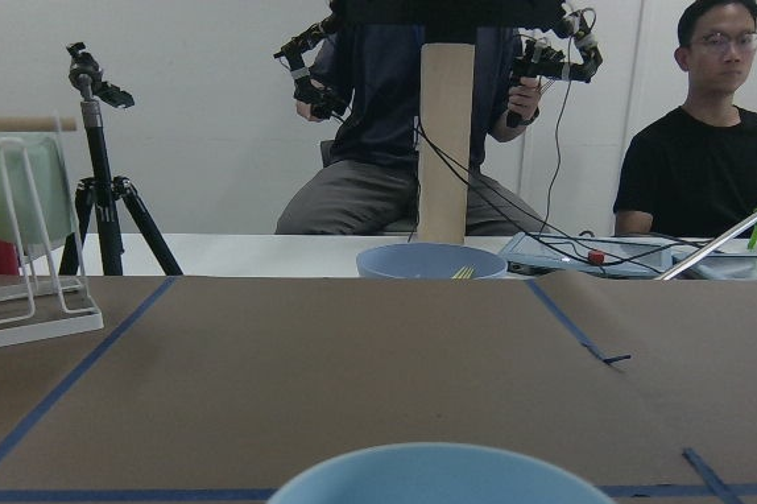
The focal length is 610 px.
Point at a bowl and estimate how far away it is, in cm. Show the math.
Position in the image: (408, 260)
Opposite edges: (356, 261), (505, 261)
Span in pixels = 505 - 356 = 149 px
Physical span ~ 19.7 cm
Depth = focal length * physical span / span in pixels = 610 * 19.7 / 149 = 80.7 cm
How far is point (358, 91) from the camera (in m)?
1.564
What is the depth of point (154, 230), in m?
0.864
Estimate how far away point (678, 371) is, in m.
0.477
